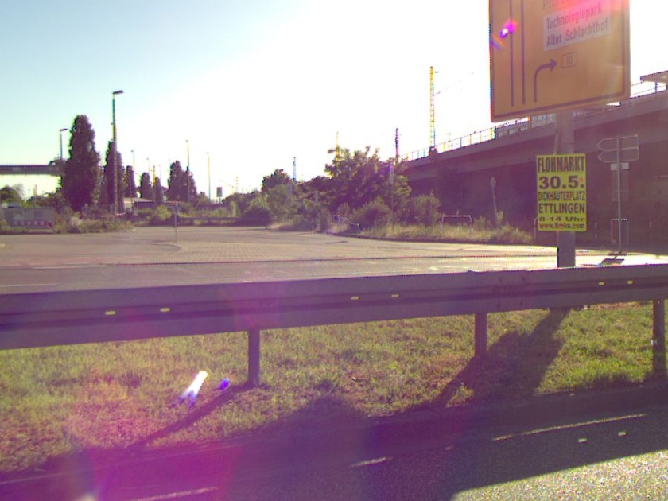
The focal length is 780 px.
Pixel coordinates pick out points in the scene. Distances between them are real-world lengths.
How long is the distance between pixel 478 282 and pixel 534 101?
4458 millimetres

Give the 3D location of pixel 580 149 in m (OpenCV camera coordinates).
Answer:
(18.03, -7.06, 56.41)

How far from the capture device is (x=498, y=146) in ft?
214

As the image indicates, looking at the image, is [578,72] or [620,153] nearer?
[578,72]

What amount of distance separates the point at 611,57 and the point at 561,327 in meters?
3.07

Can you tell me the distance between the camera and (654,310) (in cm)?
721

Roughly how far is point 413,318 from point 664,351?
92.7 inches

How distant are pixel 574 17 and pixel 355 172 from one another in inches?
2101

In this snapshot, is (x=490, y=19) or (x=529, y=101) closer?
(x=529, y=101)

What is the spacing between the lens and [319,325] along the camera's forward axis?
7.24 metres

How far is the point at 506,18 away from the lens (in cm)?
1008

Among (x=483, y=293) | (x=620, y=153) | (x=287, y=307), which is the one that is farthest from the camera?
(x=620, y=153)

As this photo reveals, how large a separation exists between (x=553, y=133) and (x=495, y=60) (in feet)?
151

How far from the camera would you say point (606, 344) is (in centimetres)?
654

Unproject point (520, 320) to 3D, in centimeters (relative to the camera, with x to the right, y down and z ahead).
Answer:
(185, 65, 772)

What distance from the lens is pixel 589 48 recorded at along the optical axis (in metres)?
8.69

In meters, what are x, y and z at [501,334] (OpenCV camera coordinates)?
(1.48, 0.70, 6.90)

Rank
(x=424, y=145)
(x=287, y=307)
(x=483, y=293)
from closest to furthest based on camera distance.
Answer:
(x=287, y=307), (x=483, y=293), (x=424, y=145)

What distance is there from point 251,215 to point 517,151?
95.6ft

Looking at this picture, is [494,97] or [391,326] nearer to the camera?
[391,326]

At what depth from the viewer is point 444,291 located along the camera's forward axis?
5762mm

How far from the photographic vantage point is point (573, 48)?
892 centimetres

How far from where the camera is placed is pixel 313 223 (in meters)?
48.4
